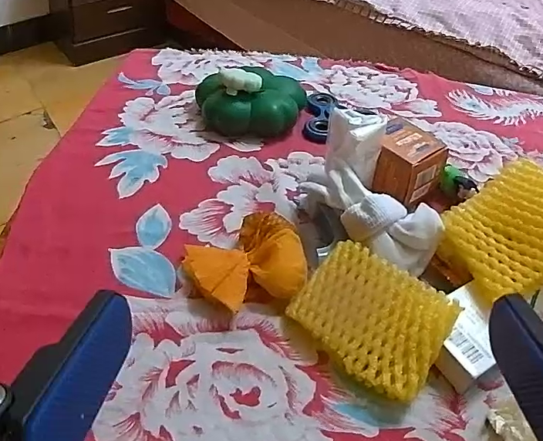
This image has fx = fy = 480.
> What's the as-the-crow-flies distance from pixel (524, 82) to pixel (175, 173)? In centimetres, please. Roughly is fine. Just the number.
77
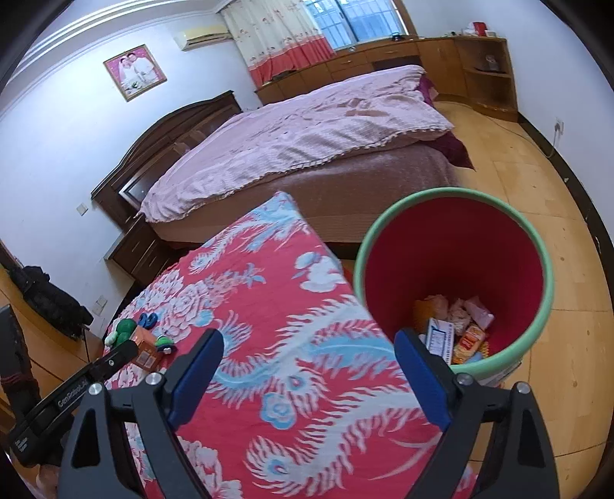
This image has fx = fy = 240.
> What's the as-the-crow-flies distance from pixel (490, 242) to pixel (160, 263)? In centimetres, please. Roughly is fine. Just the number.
197
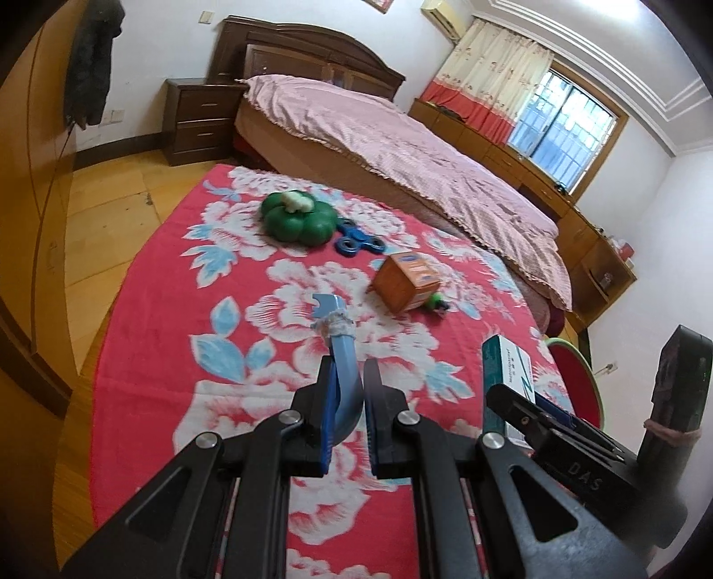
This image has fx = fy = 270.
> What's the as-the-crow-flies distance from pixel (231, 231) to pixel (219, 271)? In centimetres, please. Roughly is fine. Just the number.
6
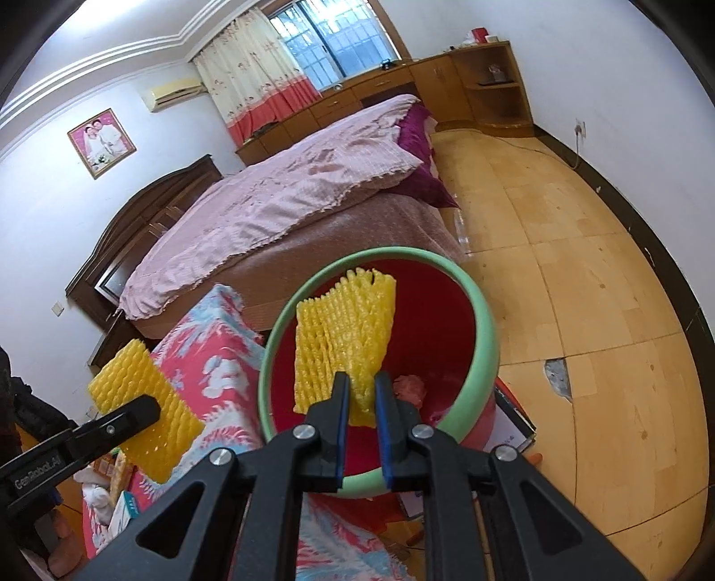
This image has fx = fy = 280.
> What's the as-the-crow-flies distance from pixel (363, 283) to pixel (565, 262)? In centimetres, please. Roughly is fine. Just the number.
97
